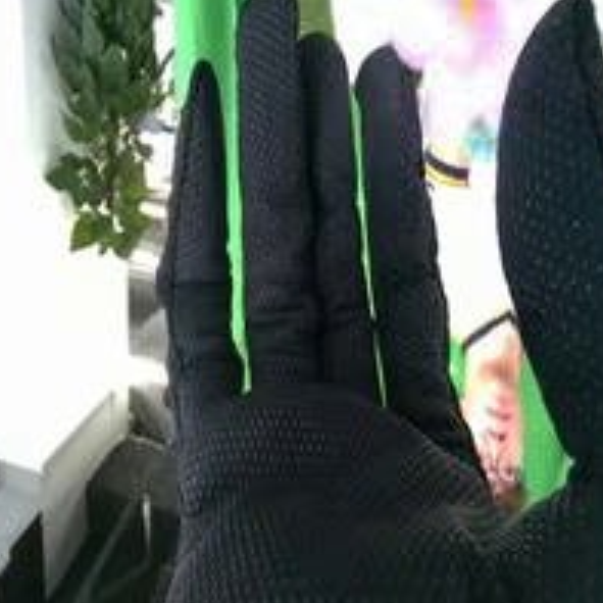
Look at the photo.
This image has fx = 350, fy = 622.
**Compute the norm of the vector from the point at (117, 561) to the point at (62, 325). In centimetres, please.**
118.5 centimetres.

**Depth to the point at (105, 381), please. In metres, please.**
3.558 metres.

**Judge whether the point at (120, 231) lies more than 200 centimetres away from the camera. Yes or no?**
Yes.

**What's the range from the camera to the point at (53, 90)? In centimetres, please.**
240.2 centimetres.

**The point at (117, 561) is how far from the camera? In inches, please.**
109.8 inches.

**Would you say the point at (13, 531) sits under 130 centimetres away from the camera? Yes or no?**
No.

